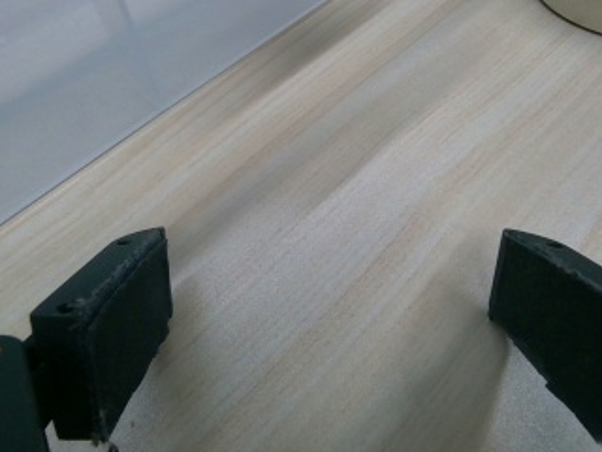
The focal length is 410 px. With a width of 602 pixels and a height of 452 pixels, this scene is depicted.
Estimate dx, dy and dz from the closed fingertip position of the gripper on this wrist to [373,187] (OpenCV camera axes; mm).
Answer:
(14, -19, 9)

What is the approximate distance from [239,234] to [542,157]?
0.10m

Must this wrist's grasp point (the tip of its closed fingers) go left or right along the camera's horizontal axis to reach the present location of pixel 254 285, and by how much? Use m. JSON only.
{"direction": "left", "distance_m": 0.020}

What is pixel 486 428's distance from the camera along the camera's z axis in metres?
0.09

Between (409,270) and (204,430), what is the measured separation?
0.212 feet

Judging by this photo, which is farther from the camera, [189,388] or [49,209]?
[49,209]

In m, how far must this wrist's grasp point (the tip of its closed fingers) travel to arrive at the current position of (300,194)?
0.02

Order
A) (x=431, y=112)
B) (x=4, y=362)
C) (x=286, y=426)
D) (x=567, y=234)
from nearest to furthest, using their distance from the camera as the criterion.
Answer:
(x=4, y=362)
(x=286, y=426)
(x=567, y=234)
(x=431, y=112)

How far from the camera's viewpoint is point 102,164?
125 millimetres

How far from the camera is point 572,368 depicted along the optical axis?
72 millimetres

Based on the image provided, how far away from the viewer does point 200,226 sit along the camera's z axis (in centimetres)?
11.6

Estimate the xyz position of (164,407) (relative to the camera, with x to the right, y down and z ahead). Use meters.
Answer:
(-0.032, 0.042, 0.094)

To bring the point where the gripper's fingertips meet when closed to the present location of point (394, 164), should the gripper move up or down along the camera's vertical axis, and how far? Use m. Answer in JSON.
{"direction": "up", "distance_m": 0.027}

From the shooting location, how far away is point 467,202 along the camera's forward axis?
0.12m

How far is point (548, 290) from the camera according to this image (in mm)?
76

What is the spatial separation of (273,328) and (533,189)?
0.09 meters

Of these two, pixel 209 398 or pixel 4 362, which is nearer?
pixel 4 362

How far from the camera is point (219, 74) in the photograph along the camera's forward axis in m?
0.14

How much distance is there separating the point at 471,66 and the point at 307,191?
0.263 ft

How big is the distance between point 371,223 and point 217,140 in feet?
0.18

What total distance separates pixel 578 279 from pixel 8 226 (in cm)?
13.9

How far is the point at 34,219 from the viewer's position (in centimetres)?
11.6

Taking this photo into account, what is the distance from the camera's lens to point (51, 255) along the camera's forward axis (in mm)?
111

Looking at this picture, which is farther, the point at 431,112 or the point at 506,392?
the point at 431,112

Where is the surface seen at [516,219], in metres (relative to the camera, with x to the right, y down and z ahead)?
(0.062, -0.002, 0.118)

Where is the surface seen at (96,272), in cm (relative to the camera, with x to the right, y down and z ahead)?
(-3.5, 0.8, 7.0)

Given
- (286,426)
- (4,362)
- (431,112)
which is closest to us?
(4,362)
